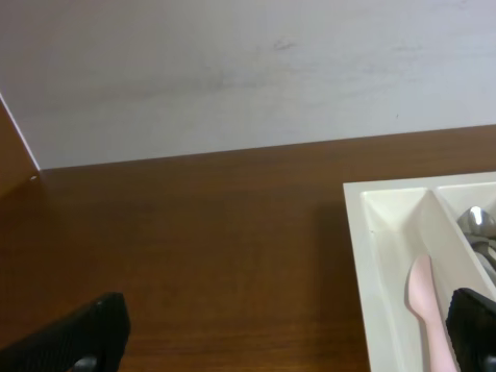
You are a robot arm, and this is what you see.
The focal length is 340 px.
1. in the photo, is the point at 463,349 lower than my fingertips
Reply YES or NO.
YES
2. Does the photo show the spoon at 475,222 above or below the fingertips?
above
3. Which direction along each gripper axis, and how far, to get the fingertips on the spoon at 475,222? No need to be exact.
19 centimetres right; 11 centimetres down; 23 centimetres forward
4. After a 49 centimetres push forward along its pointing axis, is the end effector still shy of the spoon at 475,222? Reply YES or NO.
NO
